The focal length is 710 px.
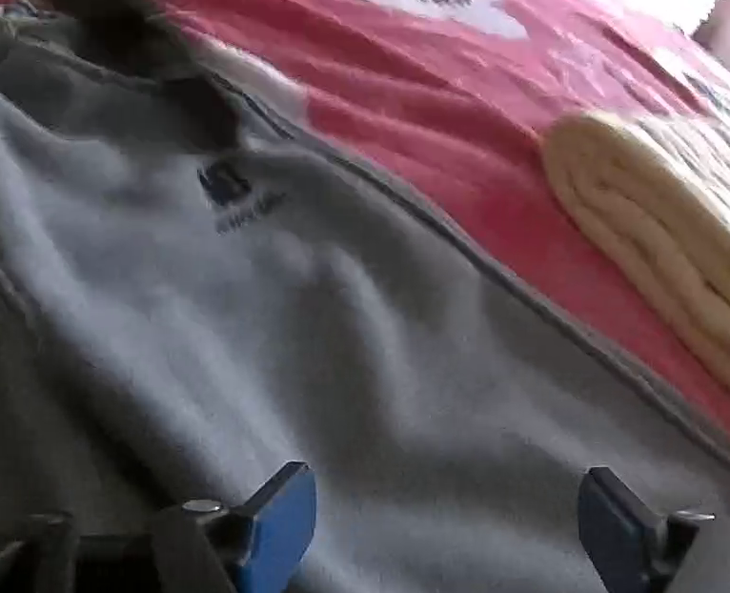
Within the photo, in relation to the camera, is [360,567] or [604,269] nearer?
[360,567]

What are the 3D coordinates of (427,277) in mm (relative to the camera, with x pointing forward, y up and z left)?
(258, 7, -23)

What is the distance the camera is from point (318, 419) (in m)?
0.203

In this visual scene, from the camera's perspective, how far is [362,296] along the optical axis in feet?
0.793

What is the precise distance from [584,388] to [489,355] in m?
0.038

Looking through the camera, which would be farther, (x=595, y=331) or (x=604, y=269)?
(x=604, y=269)

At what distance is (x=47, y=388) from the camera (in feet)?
0.535

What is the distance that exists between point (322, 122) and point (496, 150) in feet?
0.309

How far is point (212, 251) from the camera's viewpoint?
9.29 inches

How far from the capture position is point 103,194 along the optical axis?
234mm

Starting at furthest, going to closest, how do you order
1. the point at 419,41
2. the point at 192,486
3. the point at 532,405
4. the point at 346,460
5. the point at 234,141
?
the point at 419,41 → the point at 234,141 → the point at 532,405 → the point at 346,460 → the point at 192,486

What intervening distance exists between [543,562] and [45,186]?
198 mm

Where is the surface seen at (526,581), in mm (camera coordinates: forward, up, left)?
(181, -79, -43)

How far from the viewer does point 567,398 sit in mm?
240

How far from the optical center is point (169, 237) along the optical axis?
232 millimetres

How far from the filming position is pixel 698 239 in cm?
30.0

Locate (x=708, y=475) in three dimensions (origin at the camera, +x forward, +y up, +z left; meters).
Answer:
(0.231, -0.066, -0.124)

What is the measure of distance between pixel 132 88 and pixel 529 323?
0.183 metres

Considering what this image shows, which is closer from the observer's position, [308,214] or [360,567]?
[360,567]

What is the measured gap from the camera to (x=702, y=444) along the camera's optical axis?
0.241 metres

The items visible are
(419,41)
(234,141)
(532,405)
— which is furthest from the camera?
(419,41)

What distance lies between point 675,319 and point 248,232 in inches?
7.58

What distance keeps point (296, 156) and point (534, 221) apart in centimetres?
11.8
